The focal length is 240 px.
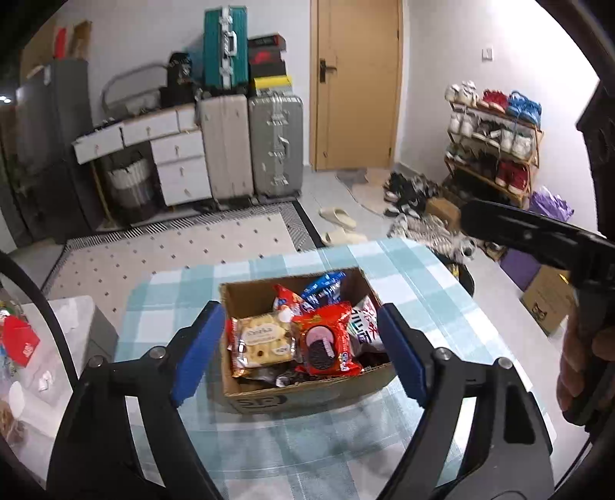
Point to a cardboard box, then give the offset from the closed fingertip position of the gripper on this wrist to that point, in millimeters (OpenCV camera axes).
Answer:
[291,396], offset (-12, 147, 107)

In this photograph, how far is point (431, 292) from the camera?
19.23 inches

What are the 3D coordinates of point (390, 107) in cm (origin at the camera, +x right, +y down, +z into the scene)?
(99.4, -150.8, 222.5)

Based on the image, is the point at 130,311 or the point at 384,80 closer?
the point at 130,311

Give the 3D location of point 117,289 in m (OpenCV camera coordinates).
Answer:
(-1.091, 0.282, 1.072)

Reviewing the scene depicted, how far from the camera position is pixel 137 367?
6.4 centimetres

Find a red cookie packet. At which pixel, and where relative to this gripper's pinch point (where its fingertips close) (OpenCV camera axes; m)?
(327,342), offset (0.029, 0.078, 0.120)

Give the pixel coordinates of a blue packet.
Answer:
(323,289)

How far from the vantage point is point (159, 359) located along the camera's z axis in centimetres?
7.1

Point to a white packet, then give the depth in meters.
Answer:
(363,327), 0.298 meters

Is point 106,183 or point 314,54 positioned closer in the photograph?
point 106,183

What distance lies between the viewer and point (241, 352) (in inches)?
10.99

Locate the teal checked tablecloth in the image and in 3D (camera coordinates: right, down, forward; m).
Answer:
[423,277], at (0.300, 0.087, 0.529)

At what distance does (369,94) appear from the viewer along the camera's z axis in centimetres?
209.1

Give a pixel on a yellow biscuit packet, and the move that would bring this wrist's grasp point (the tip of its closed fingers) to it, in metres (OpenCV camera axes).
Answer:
(263, 344), offset (-0.048, 0.094, 0.147)

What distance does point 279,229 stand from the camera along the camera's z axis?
1.569 meters

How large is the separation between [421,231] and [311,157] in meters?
1.367

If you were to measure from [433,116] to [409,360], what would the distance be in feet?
8.570

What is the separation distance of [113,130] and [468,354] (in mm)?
2186

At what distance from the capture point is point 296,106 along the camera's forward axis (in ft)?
4.938

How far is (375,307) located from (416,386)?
0.268m

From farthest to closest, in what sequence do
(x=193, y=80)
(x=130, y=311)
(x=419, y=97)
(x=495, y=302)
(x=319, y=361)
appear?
(x=419, y=97)
(x=193, y=80)
(x=495, y=302)
(x=130, y=311)
(x=319, y=361)

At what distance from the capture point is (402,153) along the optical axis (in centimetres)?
256.7
